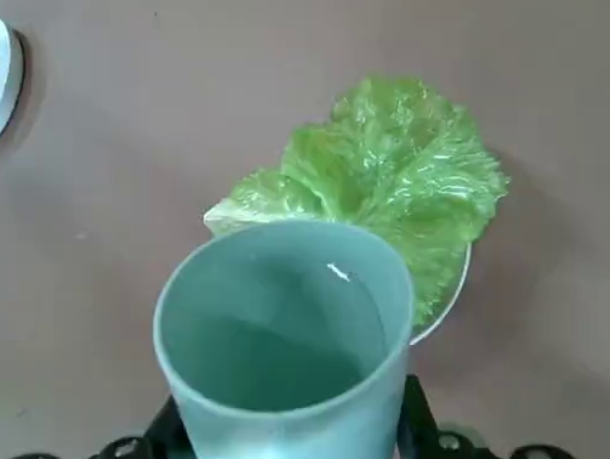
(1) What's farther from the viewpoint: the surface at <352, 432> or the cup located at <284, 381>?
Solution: The cup located at <284, 381> is the farther one.
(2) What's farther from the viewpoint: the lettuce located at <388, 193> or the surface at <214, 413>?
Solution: The lettuce located at <388, 193> is the farther one.
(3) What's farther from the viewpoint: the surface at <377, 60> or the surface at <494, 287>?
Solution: The surface at <377, 60> is the farther one.
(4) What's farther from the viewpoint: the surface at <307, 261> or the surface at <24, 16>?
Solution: The surface at <24, 16> is the farther one.
